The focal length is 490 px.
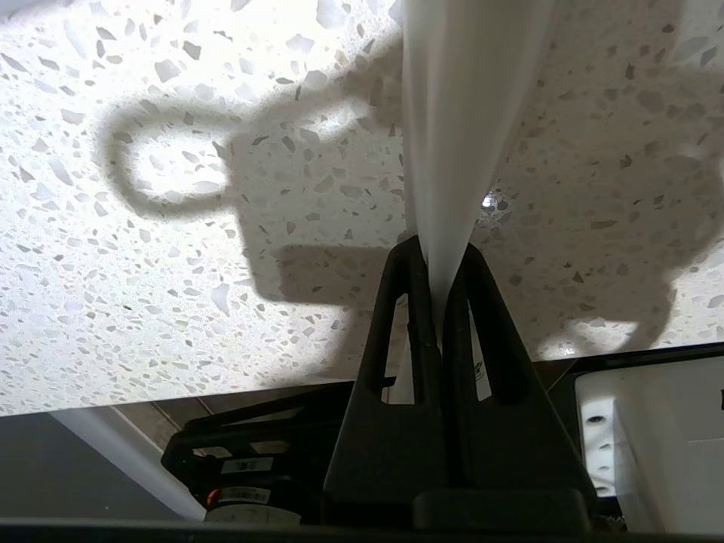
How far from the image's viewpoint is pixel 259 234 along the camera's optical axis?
0.132 m

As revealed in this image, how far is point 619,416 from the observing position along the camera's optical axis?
10.72 inches

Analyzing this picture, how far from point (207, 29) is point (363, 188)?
47 millimetres

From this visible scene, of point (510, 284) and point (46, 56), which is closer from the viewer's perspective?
point (46, 56)

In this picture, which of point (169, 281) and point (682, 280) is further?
point (169, 281)

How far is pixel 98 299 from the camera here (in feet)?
0.514

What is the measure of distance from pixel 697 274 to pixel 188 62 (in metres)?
0.133

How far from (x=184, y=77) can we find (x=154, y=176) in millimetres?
28

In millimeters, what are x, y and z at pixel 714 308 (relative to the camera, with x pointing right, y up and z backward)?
(99, -10, -129)

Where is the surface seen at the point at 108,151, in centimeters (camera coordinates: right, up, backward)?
(-6.0, 2.9, -12.1)

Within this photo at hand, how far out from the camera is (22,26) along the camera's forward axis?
103 mm

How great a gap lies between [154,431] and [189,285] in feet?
2.220

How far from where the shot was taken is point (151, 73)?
10.6cm

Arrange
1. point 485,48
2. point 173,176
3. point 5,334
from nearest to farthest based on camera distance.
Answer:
1. point 485,48
2. point 173,176
3. point 5,334

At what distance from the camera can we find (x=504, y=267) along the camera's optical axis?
0.129 meters

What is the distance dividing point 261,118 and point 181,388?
0.117m

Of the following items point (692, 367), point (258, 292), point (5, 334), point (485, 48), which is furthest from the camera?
point (692, 367)

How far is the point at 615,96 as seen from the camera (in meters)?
0.097

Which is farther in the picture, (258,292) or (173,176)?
(258,292)

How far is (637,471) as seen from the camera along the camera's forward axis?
25.0 centimetres

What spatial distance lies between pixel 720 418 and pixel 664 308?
0.167 meters

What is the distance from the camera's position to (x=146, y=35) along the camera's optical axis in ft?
0.331

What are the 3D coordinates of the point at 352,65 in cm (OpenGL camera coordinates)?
(-0.2, 4.2, -10.0)
